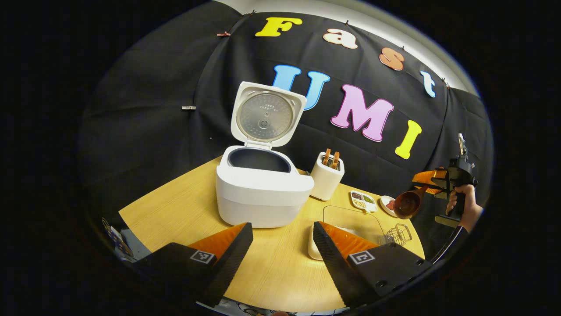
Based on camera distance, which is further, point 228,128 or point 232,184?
point 228,128

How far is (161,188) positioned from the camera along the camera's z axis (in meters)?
0.35

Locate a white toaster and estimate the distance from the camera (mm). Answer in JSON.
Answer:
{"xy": [326, 179], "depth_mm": 512}

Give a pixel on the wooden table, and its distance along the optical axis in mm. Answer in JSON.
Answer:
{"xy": [175, 210], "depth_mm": 300}

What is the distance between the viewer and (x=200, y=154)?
864 millimetres

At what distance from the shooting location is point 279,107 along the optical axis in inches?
17.78

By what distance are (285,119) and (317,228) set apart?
438 mm

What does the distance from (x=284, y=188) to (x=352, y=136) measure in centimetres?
64.3

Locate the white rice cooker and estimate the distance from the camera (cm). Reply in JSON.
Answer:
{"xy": [263, 193], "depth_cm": 26.8}

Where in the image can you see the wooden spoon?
(407, 204)

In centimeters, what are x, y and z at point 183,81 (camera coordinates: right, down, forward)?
(-58.9, -55.1, 55.8)

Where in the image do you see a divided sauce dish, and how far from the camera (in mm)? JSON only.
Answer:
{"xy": [363, 200], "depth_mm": 591}

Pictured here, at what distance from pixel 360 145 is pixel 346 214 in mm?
468

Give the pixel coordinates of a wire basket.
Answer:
(399, 234)

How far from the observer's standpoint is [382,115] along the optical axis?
0.64 metres

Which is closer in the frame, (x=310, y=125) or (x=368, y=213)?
(x=368, y=213)

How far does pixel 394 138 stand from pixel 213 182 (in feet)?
3.37

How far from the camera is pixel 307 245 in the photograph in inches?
12.93

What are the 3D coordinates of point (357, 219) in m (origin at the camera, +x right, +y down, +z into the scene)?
(0.316, 0.271, 0.472)

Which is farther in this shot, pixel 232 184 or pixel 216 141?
pixel 216 141

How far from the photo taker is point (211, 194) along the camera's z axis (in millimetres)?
426

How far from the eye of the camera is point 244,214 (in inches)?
11.51

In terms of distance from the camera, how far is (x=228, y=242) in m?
0.10
